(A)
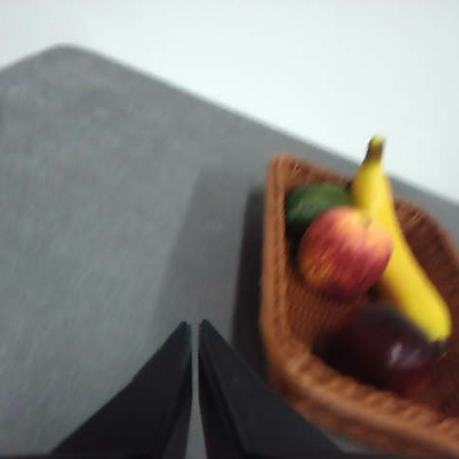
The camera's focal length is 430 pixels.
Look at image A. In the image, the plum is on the right.
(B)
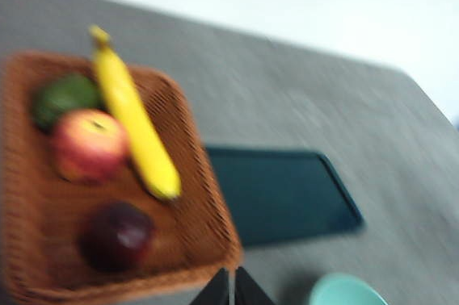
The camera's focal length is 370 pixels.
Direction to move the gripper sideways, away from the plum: right.
